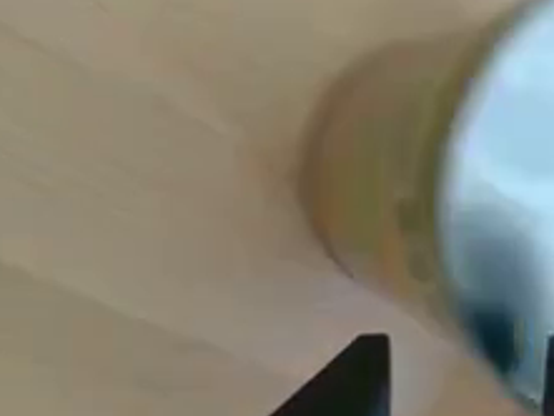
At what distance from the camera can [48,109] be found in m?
0.189

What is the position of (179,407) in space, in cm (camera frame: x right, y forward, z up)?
(-2.3, 19.9, -4.9)

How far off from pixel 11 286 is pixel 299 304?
66 mm

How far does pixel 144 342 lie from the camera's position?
0.643 feet

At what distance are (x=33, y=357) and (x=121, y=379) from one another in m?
0.020

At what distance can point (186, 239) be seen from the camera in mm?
195

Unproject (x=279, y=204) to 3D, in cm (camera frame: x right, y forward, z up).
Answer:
(0.1, 19.7, 0.1)

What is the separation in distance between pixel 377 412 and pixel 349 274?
0.391 ft

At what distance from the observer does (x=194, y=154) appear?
0.194 m

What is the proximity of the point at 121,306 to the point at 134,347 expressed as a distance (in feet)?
0.033

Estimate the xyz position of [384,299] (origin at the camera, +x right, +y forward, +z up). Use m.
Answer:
(0.028, 0.202, -0.023)

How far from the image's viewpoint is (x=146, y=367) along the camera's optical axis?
0.197 m

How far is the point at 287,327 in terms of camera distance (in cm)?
20.1

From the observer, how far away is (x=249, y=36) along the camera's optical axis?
0.635 feet

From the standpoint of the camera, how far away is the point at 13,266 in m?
0.190

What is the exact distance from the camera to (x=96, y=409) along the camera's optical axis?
0.196 metres
